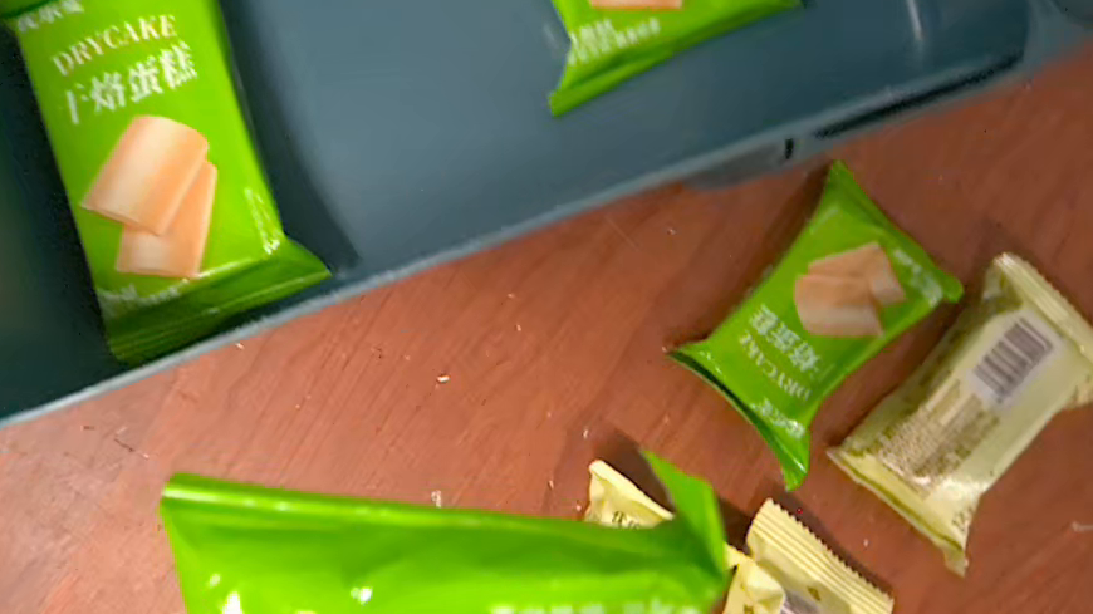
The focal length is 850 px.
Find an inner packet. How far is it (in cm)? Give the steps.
Position in the image: (852, 288)
Edges: (741, 412), (897, 228)
Apparent size = sqrt((897 - 741)^2 + (412 - 228)^2) = 241 px
Physical size ≈ 7.0 cm
Distance from the camera = focal length * physical size / apparent size = 850 * 7.0 / 241 = 24.7 cm
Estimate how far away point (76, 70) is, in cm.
21.2
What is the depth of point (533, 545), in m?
0.069
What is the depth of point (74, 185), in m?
0.215
